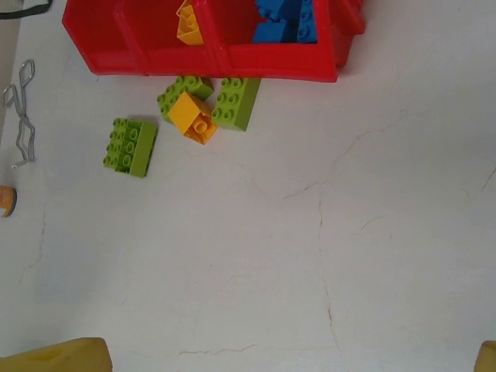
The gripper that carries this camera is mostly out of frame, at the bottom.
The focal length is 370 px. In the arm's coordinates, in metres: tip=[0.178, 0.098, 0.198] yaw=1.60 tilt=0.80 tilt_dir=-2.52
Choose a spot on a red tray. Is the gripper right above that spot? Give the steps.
Red tray: pixel (135, 23)
Going straight down, the gripper lands at: (429, 315)
Gap right in the image ≈ -0.252 m
Gap up in the image ≈ 0.280 m
Image right, in the arm's axes = (cos(yaw), sin(yaw)) = (cos(1.60), sin(1.60)) = (-0.029, 1.000)
Image up, in the arm's axes = (-sin(yaw), cos(yaw)) = (-1.000, -0.029)
Move = gap right · image right + gap up · image up = -0.252 · (-0.029, 1.000) + 0.280 · (-1.000, -0.029) = (-0.273, -0.260) m
Goal = tip + move = (0.178, 0.098) + (-0.273, -0.260) = (-0.095, -0.162) m
Distance to move = √((-0.273)² + (-0.260)²) = 0.377 m
Lined up (within 0.02 m)? 0.377 ≥ 0.02, so no
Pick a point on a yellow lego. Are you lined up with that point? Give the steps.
Yellow lego: pixel (190, 115)
Going straight down, the gripper lands at: (429, 315)
Gap right in the image ≈ -0.212 m
Gap up in the image ≈ 0.188 m
Image right, in the arm's axes = (cos(yaw), sin(yaw)) = (cos(1.60), sin(1.60)) = (-0.029, 1.000)
Image up, in the arm's axes = (-sin(yaw), cos(yaw)) = (-1.000, -0.029)
Move = gap right · image right + gap up · image up = -0.212 · (-0.029, 1.000) + 0.188 · (-1.000, -0.029) = (-0.182, -0.217) m
Goal = tip + move = (0.178, 0.098) + (-0.182, -0.217) = (-0.004, -0.119) m
Distance to move = √((-0.182)² + (-0.217)²) = 0.283 m
Lined up (within 0.02 m)? 0.283 ≥ 0.02, so no
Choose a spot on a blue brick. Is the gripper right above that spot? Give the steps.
Blue brick: pixel (269, 32)
Going straight down, the gripper lands at: (429, 315)
Gap right in the image ≈ -0.113 m
Gap up in the image ≈ 0.238 m
Image right, in the arm's axes = (cos(yaw), sin(yaw)) = (cos(1.60), sin(1.60)) = (-0.029, 1.000)
Image up, in the arm's axes = (-sin(yaw), cos(yaw)) = (-1.000, -0.029)
Move = gap right · image right + gap up · image up = -0.113 · (-0.029, 1.000) + 0.238 · (-1.000, -0.029) = (-0.235, -0.120) m
Goal = tip + move = (0.178, 0.098) + (-0.235, -0.120) = (-0.057, -0.022) m
Distance to move = √((-0.235)² + (-0.120)²) = 0.264 m
Lined up (within 0.02 m)? 0.264 ≥ 0.02, so no
